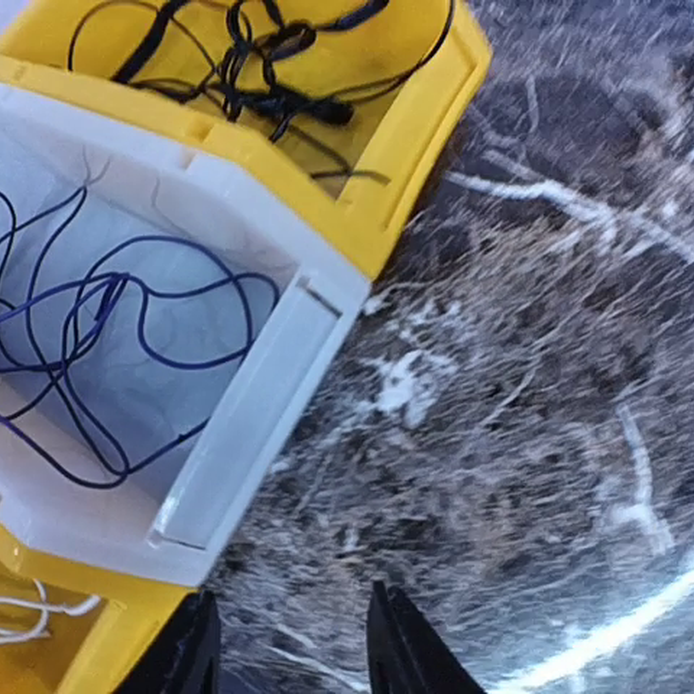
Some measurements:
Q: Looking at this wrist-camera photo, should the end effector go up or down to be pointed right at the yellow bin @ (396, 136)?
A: up
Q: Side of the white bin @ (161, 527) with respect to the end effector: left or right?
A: left
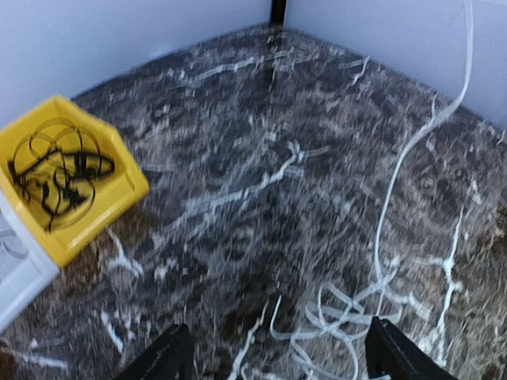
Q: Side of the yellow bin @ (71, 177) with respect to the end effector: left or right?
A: left
